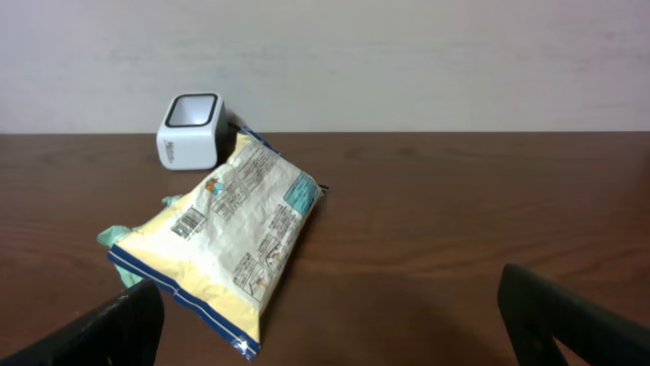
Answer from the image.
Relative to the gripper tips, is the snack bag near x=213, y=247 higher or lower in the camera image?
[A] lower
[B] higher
[B] higher
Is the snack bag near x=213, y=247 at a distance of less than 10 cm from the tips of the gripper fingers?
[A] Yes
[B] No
[B] No
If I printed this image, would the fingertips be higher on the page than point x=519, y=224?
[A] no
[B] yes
[A] no
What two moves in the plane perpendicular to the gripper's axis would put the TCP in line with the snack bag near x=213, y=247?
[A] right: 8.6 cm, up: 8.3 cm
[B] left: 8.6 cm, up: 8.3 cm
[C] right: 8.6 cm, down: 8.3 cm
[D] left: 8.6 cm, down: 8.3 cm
[D] left: 8.6 cm, down: 8.3 cm
